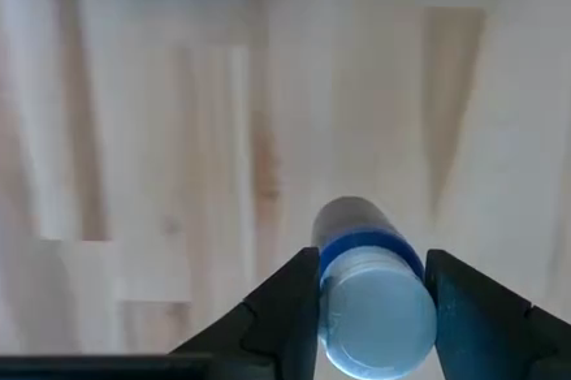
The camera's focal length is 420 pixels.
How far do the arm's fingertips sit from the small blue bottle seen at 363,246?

0.8 cm

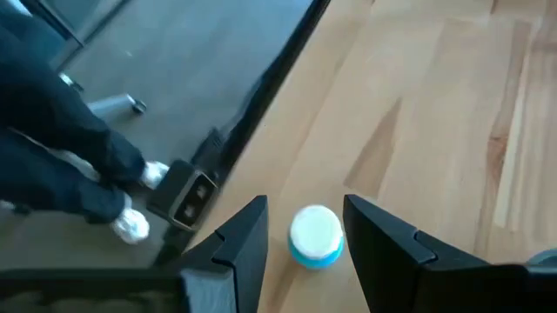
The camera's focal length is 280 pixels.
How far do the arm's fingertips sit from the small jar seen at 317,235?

4.3 cm

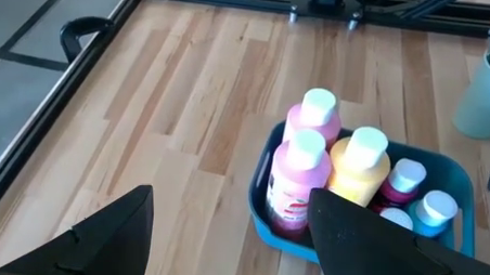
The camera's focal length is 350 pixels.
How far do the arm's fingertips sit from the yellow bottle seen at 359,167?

20.5 cm

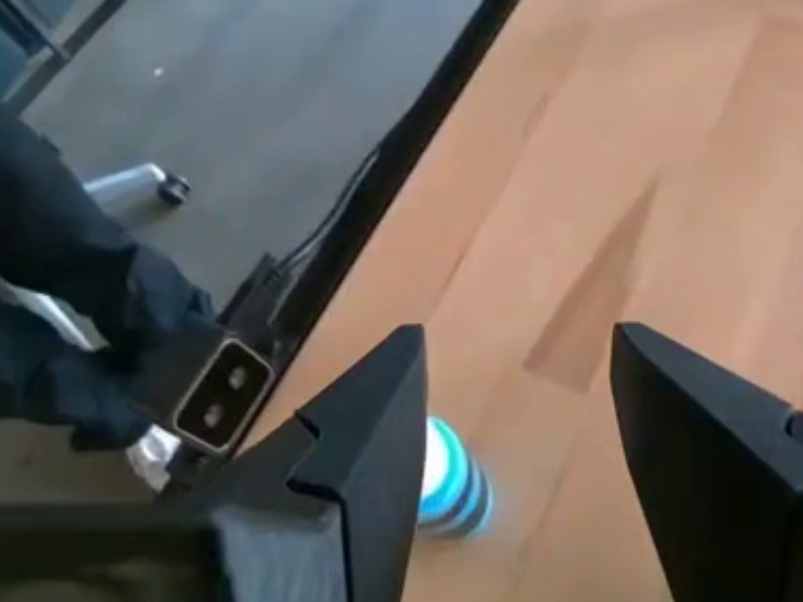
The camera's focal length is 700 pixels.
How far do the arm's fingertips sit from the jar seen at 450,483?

13.0 cm

